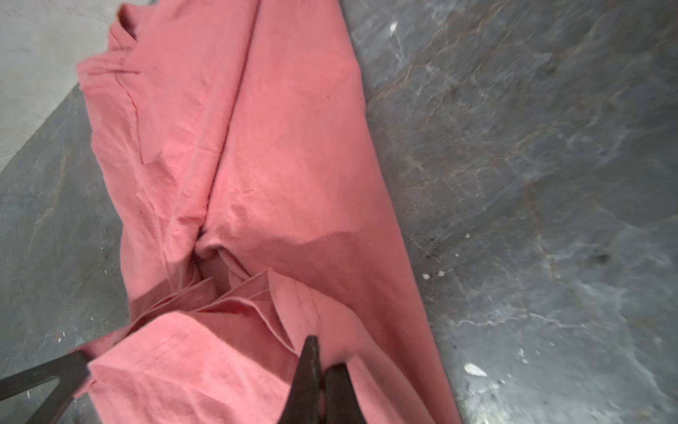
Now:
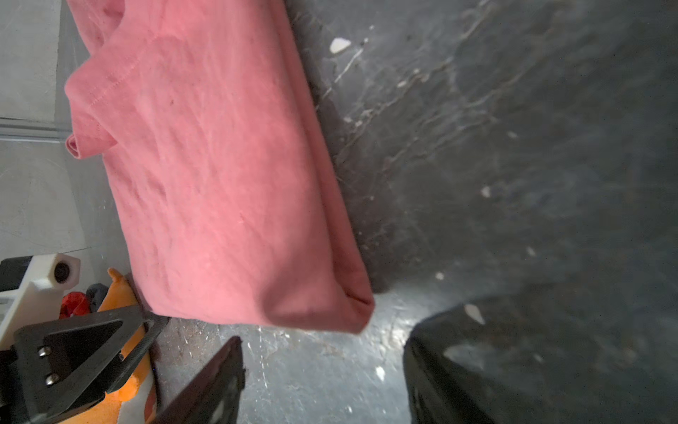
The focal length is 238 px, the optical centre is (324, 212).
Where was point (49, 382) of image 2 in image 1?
out of view
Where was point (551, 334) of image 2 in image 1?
out of view
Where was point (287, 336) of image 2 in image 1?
out of view
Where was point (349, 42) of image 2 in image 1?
[485, 374]
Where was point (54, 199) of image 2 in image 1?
out of view
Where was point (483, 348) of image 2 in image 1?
out of view
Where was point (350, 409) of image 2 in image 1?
out of view
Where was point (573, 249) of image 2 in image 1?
out of view
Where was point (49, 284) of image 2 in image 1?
out of view
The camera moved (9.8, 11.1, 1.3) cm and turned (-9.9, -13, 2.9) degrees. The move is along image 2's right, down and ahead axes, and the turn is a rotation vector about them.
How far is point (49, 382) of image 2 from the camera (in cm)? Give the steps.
In image 1: out of view, so can't triangulate
Depth by eye ≈ 17.5 cm
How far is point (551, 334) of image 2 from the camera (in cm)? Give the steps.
In image 1: out of view, so can't triangulate
Depth by eye ≈ 6.8 cm
